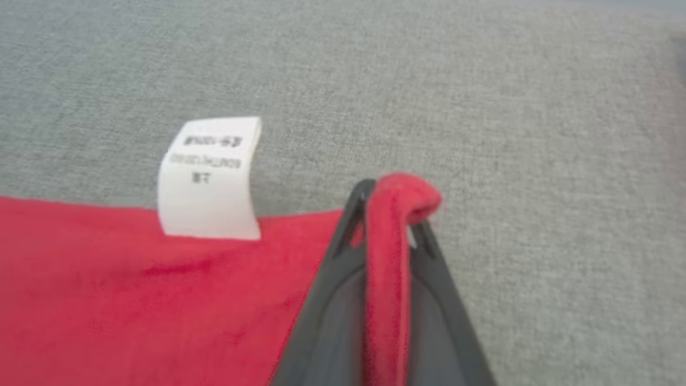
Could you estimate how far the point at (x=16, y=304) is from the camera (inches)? 4.9 inches
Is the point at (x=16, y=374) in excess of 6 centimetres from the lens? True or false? true
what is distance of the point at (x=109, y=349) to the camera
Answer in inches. 4.6 inches
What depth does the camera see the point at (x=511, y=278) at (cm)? 12.5 centimetres
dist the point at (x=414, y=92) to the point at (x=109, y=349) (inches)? 5.3 inches
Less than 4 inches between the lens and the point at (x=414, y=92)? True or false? false
